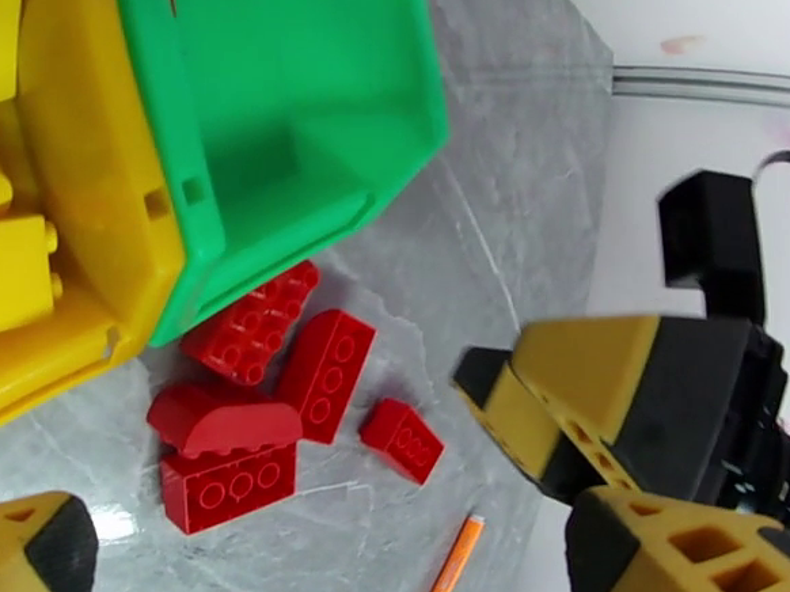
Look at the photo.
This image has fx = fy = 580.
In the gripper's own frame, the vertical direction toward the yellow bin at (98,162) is up.
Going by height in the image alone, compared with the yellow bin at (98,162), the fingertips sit lower.
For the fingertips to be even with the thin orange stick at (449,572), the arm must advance 20.2 cm.
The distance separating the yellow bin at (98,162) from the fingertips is 10.2 cm.
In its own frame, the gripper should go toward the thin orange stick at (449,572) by 10.3 cm to the right and 37.9 cm down.
